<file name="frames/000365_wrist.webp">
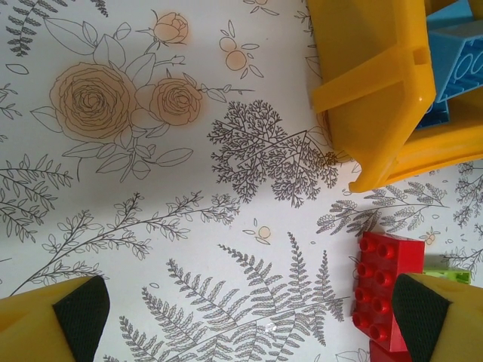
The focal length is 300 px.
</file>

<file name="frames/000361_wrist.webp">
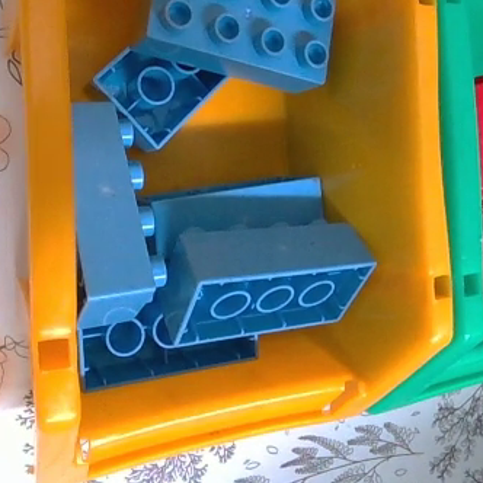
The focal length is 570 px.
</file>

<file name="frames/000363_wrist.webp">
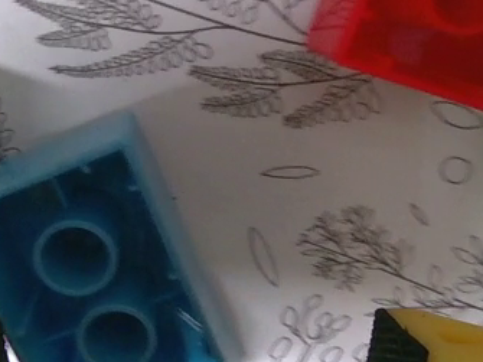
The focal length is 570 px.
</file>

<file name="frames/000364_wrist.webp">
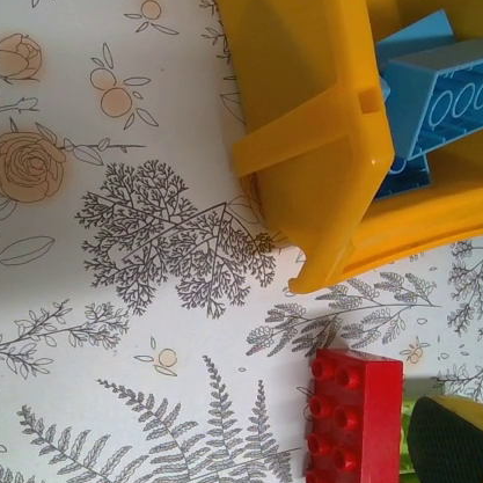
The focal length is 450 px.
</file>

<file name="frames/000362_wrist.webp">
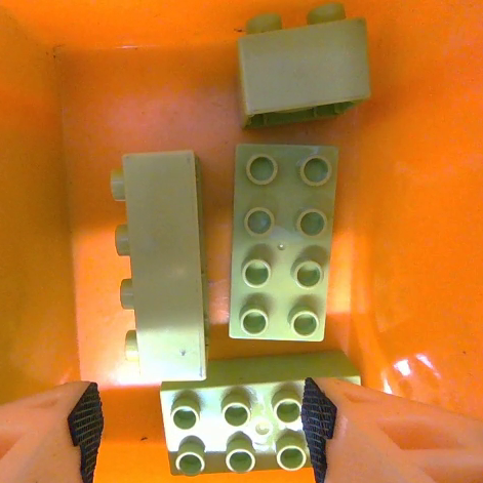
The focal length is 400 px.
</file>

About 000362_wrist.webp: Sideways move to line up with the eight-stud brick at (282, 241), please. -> Seen from the wrist camera, the eight-stud brick at (282, 241) is offset from the fingertips by 1.0 inches right.
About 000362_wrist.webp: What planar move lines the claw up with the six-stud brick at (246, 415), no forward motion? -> To line the gripper up with the six-stud brick at (246, 415), it should move 0.6 inches right and 1.2 inches down.
